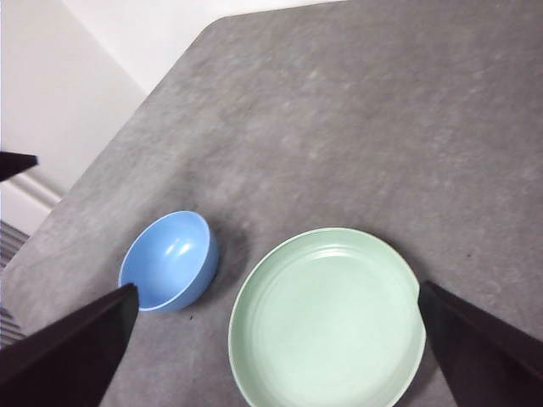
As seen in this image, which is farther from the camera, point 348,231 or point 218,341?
point 218,341

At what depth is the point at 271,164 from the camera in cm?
55.5

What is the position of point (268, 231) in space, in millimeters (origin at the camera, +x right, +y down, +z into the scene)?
(-12, 37, 486)

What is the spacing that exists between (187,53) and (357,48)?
17.86 inches

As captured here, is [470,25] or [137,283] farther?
[470,25]

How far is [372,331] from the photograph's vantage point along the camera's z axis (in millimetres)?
359

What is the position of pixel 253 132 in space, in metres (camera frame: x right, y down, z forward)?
(-0.040, -0.113, 0.617)

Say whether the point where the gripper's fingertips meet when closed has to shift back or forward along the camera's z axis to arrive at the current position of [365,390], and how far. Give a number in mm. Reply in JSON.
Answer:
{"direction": "forward", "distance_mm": 210}

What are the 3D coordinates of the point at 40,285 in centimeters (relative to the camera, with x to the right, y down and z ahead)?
(-40.0, 14.0, 64.7)

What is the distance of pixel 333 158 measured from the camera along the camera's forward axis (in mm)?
505

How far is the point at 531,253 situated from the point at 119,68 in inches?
56.14

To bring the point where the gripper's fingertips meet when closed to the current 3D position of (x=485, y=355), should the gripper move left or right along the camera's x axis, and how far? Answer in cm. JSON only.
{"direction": "right", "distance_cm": 4.7}

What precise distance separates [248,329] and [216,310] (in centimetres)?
6.6

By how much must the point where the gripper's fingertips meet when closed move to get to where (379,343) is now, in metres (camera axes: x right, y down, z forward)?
(0.092, 0.100, 0.228)

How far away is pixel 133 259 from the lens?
506 mm

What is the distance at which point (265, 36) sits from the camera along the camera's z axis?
0.78 m

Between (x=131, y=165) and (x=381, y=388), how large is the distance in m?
0.59

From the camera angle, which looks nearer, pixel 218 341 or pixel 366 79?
pixel 218 341

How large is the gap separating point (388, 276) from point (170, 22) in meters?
0.95

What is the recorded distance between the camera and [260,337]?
398mm

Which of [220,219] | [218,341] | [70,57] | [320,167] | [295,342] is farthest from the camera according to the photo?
[70,57]

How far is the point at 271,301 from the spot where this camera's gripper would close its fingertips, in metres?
0.30

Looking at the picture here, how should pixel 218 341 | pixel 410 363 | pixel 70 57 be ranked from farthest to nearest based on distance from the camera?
pixel 70 57, pixel 218 341, pixel 410 363

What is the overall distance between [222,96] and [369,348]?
0.54 metres

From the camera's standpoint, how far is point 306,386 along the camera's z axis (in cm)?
35.6

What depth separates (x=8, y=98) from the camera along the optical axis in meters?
1.18

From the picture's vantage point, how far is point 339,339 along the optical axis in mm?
366
